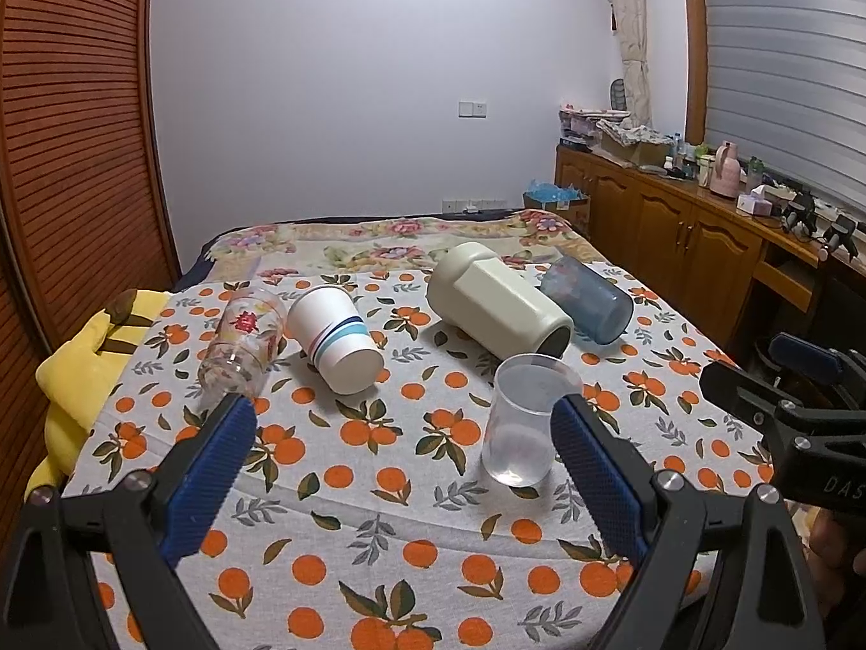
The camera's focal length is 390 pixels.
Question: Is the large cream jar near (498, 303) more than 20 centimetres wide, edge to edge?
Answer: no

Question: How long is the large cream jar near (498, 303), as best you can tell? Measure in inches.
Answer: 5.9 inches

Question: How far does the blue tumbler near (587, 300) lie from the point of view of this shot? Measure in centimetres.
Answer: 38.7 centimetres

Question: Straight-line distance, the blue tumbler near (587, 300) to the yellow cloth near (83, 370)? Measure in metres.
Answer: 0.673 metres

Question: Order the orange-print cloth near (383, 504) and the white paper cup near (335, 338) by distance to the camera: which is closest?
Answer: the orange-print cloth

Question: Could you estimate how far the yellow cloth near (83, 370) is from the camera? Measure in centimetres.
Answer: 41.9 centimetres

